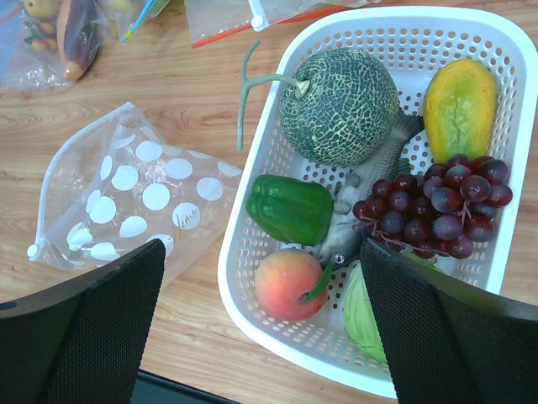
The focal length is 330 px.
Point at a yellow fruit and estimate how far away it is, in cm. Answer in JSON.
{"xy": [460, 97], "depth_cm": 30.6}
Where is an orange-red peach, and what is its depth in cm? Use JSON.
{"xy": [288, 273], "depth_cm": 31.3}
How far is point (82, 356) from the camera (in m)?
0.081
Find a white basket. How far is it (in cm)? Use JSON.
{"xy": [415, 39], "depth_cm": 34.3}
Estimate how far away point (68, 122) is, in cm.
60.2
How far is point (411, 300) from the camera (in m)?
0.097
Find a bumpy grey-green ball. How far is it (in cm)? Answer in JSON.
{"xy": [342, 119], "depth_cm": 29.1}
